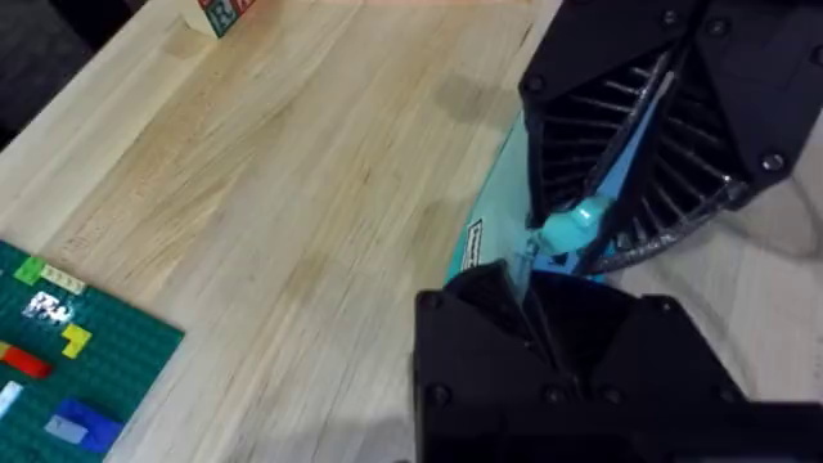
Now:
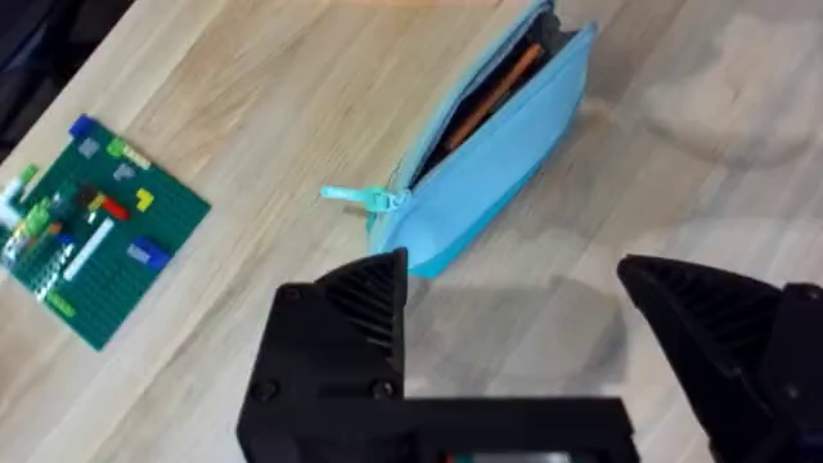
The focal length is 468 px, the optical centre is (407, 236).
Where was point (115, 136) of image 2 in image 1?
[28, 256]
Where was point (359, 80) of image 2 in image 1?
[374, 139]
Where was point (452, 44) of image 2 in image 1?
[481, 86]
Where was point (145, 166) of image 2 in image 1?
[77, 290]
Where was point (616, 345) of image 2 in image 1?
out of view
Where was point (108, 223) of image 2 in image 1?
[13, 388]
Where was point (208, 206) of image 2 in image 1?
[181, 333]
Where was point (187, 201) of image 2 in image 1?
[145, 331]
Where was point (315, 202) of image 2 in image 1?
[342, 302]
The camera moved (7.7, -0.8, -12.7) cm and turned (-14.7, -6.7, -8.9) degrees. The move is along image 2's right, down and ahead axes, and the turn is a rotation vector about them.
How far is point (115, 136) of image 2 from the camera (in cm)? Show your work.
In image 1: (28, 256)
Lens distortion: small
Without the rotation = (28, 256) rotated by (14.7, 6.7, 8.9) degrees = (110, 85)
Parallax in y = 85 − 136 = -51 px
Pixels from centre = 85 − 236 = -151 px
Depth = (focal length × move down − pixels from centre × move ahead) / parallax = (468 × (-0.8) − (-151) × (-12.7)) / (-51) = (-374.4 − 1917.7) / (-51) = -2292.1 / (-51) = 44.9 cm
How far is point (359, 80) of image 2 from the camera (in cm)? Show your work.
In image 1: (374, 139)
Lens distortion: small
Without the rotation = (374, 139) rotated by (14.7, 6.7, 8.9) degrees = (455, 4)
Parallax in x = 455 − 359 = 96 px
Pixels from centre = 455 − 407 = 48 px
Depth = (focal length × move right − pixels from centre × move ahead) / parallax = (468 × 7.7 − 48 × (-12.7)) / 96 = (3603.6 − (-609.6)) / 96 = 4213.2 / 96 = 43.9 cm
